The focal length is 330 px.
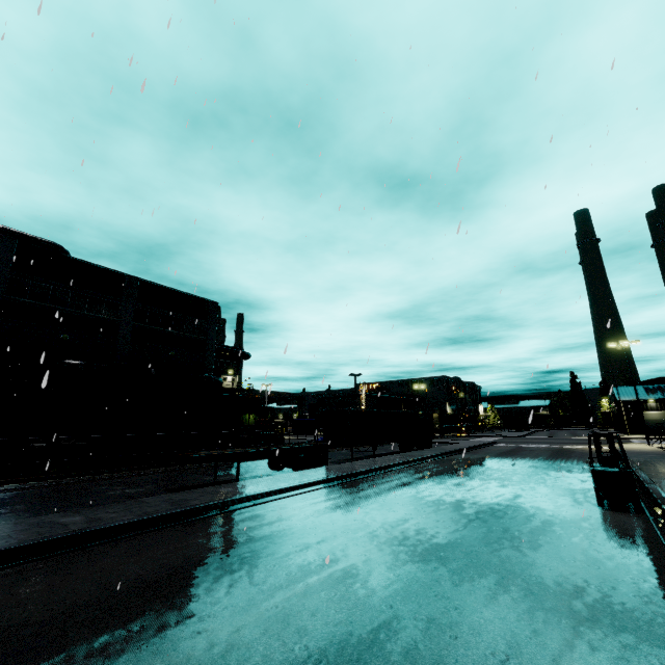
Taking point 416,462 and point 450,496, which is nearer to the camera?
point 450,496

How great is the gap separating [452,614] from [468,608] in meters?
0.33

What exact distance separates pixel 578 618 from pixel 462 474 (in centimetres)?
1391

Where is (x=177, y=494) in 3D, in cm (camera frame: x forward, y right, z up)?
(1227, -573, -596)

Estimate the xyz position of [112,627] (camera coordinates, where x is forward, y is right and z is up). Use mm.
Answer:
(4652, -3075, -4122)

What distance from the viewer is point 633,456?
2253 centimetres

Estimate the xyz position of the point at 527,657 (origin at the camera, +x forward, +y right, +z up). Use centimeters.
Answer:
(395, 231, -386)

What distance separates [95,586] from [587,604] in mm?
8097

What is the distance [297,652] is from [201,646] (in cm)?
124

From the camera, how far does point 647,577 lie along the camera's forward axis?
591cm

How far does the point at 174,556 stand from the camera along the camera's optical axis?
7.13 metres

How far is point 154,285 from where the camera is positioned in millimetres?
30266

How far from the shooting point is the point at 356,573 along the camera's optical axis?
6227 mm

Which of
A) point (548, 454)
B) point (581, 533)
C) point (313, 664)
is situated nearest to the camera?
point (313, 664)

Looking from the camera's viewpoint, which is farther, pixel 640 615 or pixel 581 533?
pixel 581 533

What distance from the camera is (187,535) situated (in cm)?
846

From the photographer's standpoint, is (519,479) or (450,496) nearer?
(450,496)

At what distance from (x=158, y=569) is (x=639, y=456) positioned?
29.2 metres

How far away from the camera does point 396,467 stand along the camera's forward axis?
20.4 m

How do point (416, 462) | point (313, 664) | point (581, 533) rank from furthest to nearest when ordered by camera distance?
point (416, 462)
point (581, 533)
point (313, 664)

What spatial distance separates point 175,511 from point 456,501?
9222 mm

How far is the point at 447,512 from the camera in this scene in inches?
404

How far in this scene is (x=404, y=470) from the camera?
19531mm
